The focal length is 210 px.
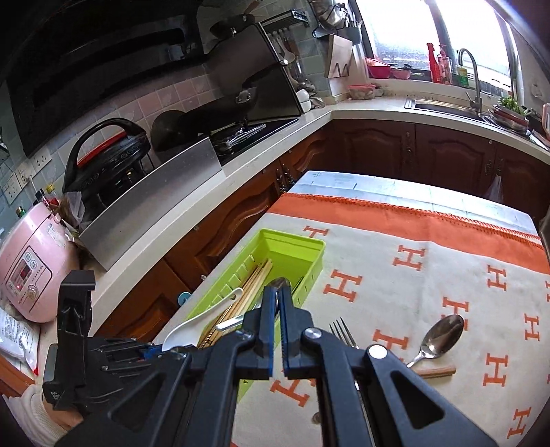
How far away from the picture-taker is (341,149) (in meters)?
0.84

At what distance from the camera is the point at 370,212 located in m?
0.38

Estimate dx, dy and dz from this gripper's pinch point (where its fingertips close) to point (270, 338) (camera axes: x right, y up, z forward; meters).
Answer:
(-0.003, -0.004, -0.052)

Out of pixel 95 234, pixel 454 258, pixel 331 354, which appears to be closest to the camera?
pixel 331 354

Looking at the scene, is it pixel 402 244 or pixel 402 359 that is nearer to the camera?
pixel 402 359

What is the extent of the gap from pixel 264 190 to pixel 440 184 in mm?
712

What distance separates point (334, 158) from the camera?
863 millimetres

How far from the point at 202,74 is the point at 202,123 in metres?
0.50

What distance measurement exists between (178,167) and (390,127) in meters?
0.74

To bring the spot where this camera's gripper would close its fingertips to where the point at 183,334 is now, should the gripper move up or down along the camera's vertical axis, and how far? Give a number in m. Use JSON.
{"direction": "down", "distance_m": 0.073}

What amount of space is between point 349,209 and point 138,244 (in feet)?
1.36

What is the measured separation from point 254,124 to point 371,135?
0.47 m

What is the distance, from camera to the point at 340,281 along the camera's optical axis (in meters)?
0.29

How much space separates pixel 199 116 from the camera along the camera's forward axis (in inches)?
21.33

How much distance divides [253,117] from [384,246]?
2.853 feet

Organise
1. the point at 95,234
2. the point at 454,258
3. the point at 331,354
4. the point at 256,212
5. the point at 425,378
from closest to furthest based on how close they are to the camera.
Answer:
the point at 331,354, the point at 425,378, the point at 454,258, the point at 95,234, the point at 256,212

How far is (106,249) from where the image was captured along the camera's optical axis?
0.969 ft

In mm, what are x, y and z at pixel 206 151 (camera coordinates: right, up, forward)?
(-157, 195, 431)

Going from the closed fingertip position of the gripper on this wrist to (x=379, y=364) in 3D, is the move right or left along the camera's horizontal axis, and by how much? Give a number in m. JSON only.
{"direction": "right", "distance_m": 0.035}

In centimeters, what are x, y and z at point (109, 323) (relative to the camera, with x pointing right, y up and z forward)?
(-31.9, -16.5, 28.4)

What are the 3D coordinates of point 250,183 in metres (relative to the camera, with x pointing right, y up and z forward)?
(-0.064, 0.133, 0.508)

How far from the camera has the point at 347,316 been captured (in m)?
0.24

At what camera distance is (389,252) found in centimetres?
29.6

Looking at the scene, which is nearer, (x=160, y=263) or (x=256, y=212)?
(x=160, y=263)

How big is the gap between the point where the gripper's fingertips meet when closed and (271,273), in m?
0.20

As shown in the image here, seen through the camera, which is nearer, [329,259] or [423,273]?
[423,273]

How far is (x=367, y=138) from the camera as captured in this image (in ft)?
2.41
